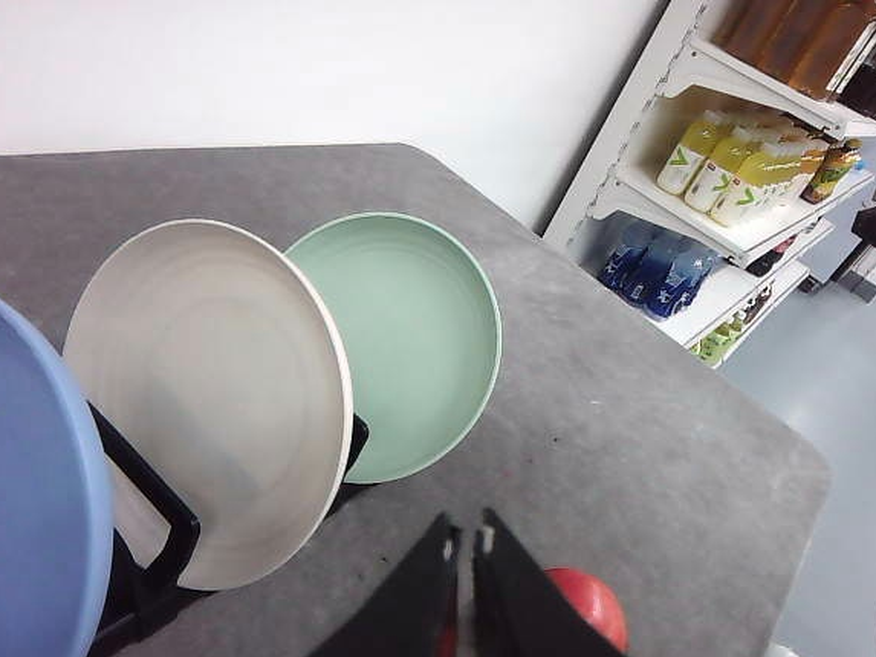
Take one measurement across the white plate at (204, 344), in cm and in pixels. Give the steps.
Actual span ~ 19.8 cm
Edges: (145, 233), (302, 542)
Apparent span = sqrt((302 - 145)**2 + (542 - 233)**2) = 347 px
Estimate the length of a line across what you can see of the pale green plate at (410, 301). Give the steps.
Actual span ~ 19.4 cm
Edges: (374, 213), (439, 458)
Apparent span = sqrt((439 - 374)**2 + (458 - 213)**2) = 253 px
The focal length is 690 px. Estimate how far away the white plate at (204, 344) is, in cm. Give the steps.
Distance from the camera = focal length * actual span / apparent span = 690 * 19.8 / 347 = 39.4 cm
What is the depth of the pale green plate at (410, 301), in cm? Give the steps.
Distance from the camera = focal length * actual span / apparent span = 690 * 19.4 / 253 = 52.9 cm
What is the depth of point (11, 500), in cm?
29.1
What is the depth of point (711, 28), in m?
1.488
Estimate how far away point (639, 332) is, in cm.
95.7
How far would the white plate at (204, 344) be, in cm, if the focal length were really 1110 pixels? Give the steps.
Distance from the camera = focal length * actual span / apparent span = 1110 * 19.8 / 347 = 63.3 cm
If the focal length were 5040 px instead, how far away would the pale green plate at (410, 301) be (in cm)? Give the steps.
Distance from the camera = focal length * actual span / apparent span = 5040 * 19.4 / 253 = 386.5 cm
